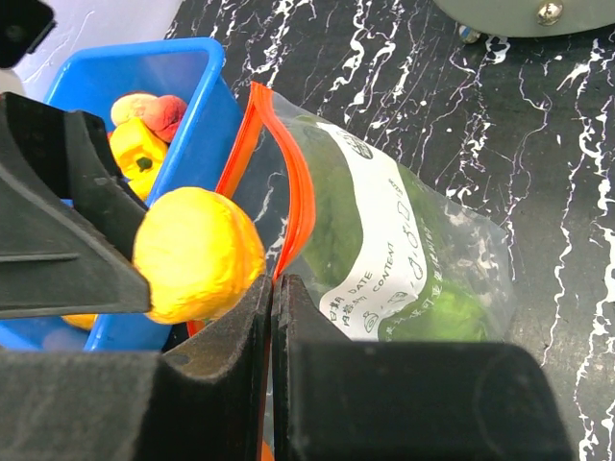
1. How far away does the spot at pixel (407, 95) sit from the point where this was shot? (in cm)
48.3
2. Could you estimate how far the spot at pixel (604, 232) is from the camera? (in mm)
352
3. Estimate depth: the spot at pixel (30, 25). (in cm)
20.0
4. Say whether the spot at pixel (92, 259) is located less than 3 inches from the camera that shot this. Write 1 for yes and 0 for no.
0
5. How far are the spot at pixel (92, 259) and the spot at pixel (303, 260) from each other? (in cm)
8.6
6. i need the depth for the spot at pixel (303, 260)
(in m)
0.150
